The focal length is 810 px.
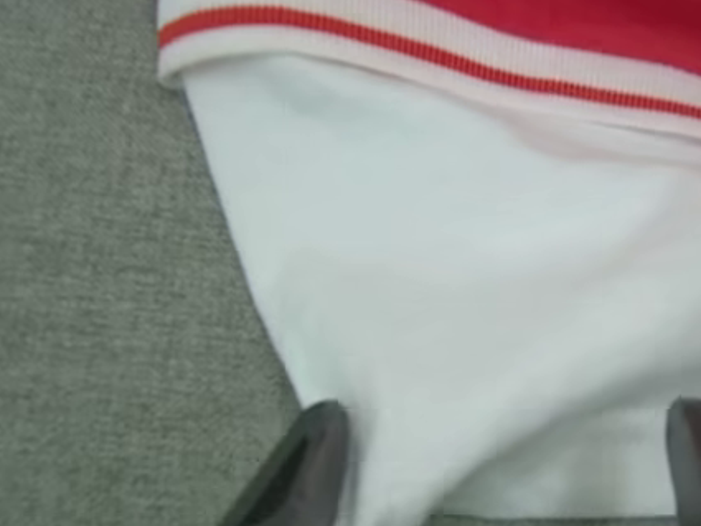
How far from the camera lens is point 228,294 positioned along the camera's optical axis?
11.7cm

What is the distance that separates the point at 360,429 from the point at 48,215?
0.052 metres

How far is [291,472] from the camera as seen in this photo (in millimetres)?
93

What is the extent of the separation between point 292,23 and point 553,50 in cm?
4.4

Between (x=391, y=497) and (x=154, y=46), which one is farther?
(x=154, y=46)

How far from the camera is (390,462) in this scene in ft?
0.348

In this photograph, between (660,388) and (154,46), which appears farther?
(154,46)

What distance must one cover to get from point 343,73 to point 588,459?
0.231ft

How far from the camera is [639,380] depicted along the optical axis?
11.0 cm

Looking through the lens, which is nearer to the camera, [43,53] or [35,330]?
[35,330]

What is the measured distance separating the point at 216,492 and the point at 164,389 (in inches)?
0.60

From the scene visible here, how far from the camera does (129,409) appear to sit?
0.107 m

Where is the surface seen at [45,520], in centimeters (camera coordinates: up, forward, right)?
(-3.1, 10.0, -3.6)

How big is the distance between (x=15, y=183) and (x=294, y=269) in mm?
39

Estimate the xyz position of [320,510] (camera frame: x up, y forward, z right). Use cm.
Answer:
(-2.8, 9.0, -0.4)

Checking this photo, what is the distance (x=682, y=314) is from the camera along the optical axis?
111 mm

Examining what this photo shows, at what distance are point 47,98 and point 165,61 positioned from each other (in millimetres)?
18

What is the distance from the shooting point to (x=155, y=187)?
0.124 meters

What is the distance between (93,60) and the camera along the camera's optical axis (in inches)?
5.30

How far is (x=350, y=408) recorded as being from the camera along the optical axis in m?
0.111

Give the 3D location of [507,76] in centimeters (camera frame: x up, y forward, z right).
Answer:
(3.1, 13.5, 2.6)
